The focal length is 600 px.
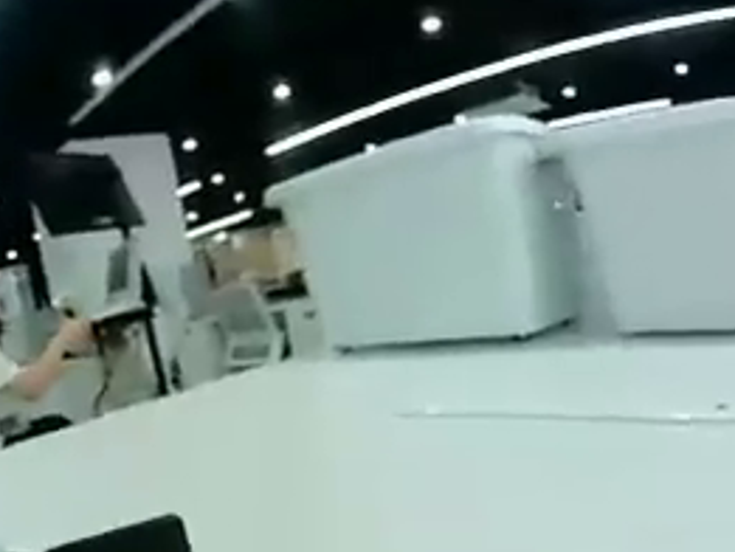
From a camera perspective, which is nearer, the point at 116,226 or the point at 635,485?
the point at 635,485

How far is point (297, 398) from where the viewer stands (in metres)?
0.63

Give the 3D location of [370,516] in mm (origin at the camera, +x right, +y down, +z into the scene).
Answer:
(4, 118, 278)

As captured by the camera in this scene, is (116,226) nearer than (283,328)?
Yes

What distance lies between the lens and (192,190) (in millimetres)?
5148

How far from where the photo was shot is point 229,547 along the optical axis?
0.26 metres

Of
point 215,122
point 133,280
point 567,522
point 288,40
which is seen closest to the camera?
point 567,522

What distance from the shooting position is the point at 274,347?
3.26m

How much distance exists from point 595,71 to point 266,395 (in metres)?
5.05

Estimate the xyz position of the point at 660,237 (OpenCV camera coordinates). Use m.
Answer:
(0.330, -0.058, 0.611)

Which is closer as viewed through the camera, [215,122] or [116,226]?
[116,226]

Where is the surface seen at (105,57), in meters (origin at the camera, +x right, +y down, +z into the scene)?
(-1.744, -1.664, 3.796)

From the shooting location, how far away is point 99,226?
6.697 feet

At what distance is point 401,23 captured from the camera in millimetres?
4419

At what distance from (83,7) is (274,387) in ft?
11.39

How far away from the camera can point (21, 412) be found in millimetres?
1527

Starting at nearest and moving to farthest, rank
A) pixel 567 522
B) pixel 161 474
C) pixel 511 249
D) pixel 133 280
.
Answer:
1. pixel 567 522
2. pixel 161 474
3. pixel 511 249
4. pixel 133 280

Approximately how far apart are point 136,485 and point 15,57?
13.153 ft

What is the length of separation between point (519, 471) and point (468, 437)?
0.08 metres

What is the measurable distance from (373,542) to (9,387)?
160.1 cm

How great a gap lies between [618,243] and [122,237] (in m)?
1.89

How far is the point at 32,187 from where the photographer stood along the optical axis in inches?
72.47

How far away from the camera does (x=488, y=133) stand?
70.3cm
